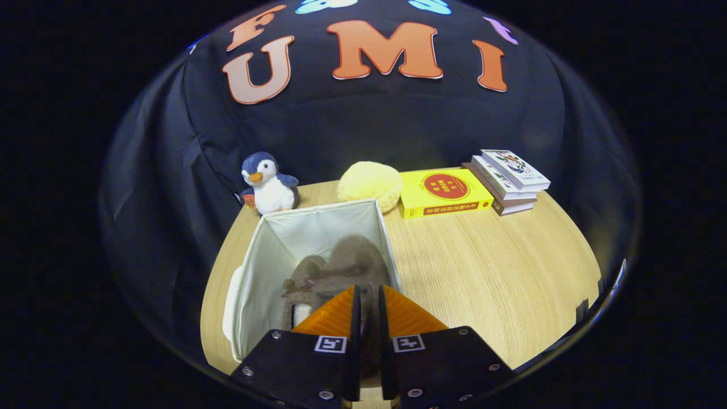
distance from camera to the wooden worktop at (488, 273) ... 301 millimeters
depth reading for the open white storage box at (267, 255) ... 254 millimeters
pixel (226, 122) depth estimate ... 497 millimeters
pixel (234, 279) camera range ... 324 millimeters
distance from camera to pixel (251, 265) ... 208 millimeters
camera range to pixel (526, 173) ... 408 millimeters
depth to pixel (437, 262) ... 344 millimeters
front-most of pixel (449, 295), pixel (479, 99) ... pixel (449, 295)
